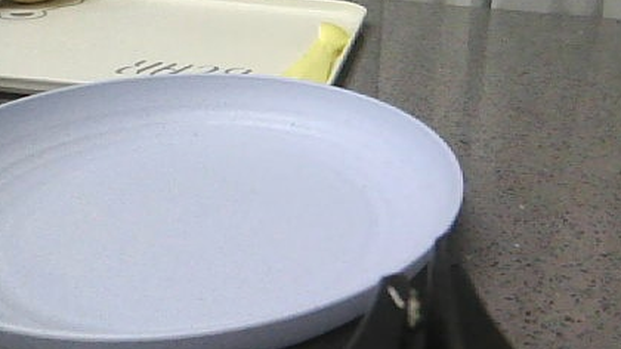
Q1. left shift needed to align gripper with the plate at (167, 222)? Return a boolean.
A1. true

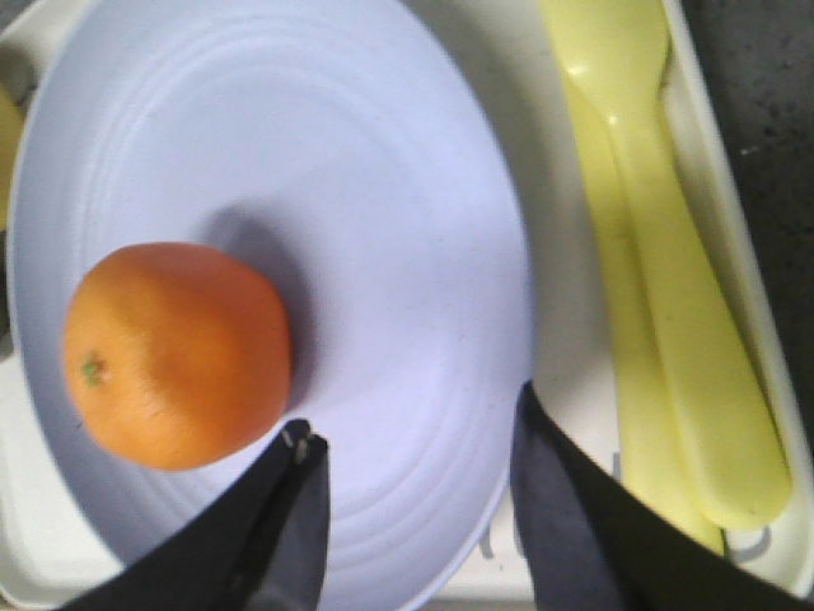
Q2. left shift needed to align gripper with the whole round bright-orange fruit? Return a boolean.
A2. true

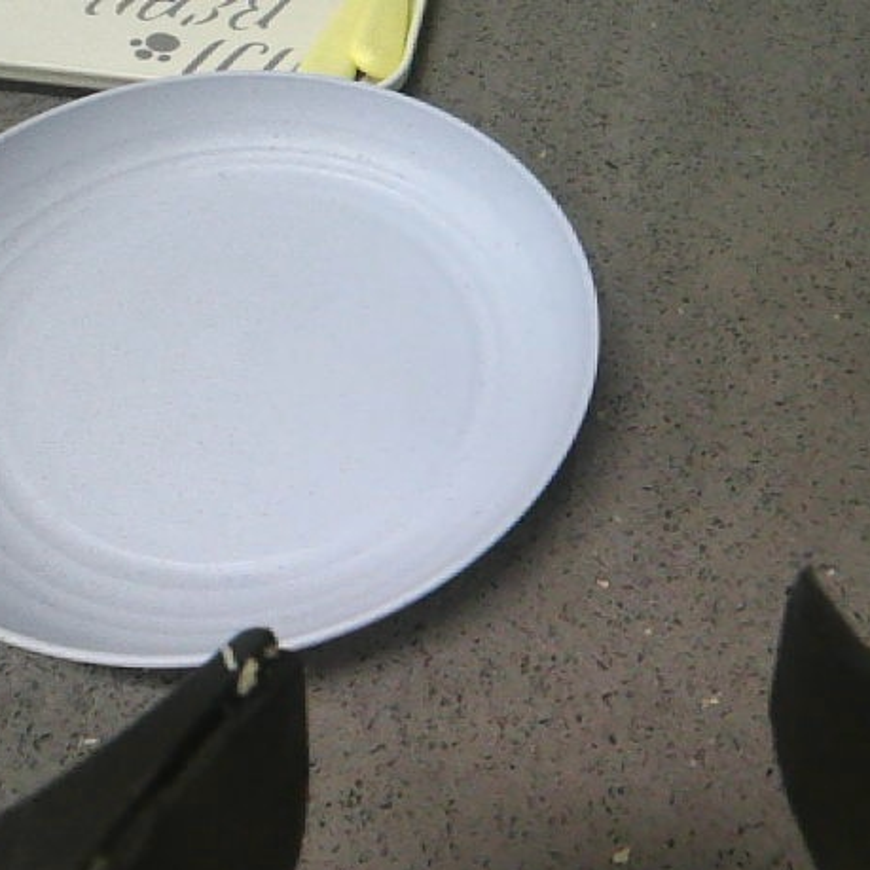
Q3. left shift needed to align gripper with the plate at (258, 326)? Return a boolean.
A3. true

